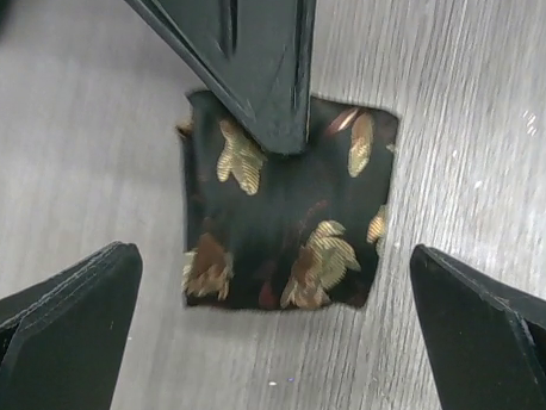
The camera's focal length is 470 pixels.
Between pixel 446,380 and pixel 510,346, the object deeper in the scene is pixel 446,380.
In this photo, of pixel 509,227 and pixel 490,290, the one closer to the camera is pixel 490,290.
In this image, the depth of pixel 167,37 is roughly 132 mm.
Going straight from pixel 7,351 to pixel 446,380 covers 101 mm.
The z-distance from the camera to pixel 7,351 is 79 mm.
